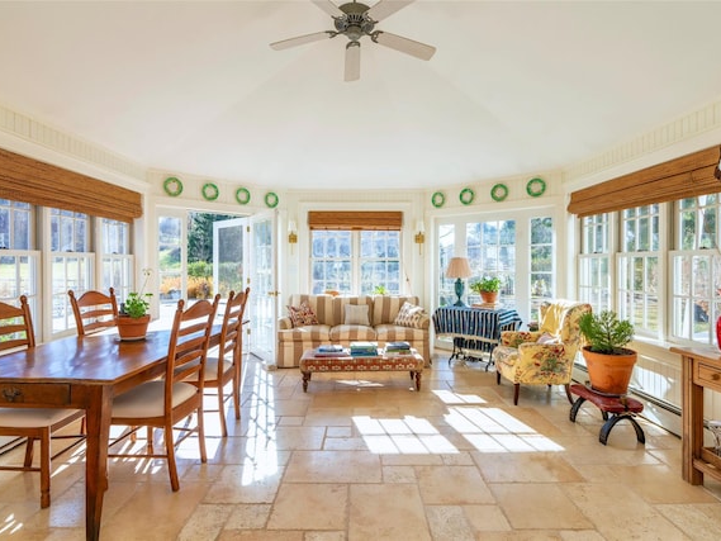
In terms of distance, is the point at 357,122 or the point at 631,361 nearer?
the point at 631,361

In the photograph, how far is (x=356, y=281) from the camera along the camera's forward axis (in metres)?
5.80

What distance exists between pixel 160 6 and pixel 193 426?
2968 mm

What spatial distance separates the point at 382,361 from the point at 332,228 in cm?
251

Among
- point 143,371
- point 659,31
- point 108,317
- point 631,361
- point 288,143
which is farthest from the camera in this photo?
point 288,143

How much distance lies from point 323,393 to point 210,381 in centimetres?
134

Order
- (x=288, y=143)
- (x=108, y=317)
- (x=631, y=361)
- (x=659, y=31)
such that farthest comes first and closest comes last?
(x=288, y=143)
(x=108, y=317)
(x=631, y=361)
(x=659, y=31)

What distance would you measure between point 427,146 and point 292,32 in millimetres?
2168

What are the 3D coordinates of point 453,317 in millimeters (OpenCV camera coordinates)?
(1153, 585, 4842)

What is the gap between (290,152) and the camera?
483cm

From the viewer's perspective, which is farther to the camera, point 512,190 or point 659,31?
point 512,190

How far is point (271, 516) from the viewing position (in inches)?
77.2

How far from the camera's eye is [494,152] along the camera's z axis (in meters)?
4.57

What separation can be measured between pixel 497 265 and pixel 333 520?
4.10m

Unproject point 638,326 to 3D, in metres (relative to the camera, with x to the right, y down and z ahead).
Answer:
(2.58, 0.52, 3.62)

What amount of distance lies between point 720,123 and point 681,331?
1.60 metres

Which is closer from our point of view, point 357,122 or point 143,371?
point 143,371

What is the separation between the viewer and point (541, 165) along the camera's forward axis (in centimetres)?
454

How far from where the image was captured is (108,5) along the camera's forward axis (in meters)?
2.34

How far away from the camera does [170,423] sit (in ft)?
6.97

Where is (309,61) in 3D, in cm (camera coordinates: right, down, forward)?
(-45, -186, 344)

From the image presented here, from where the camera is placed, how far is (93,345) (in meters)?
2.40

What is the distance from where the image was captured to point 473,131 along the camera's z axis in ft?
14.1
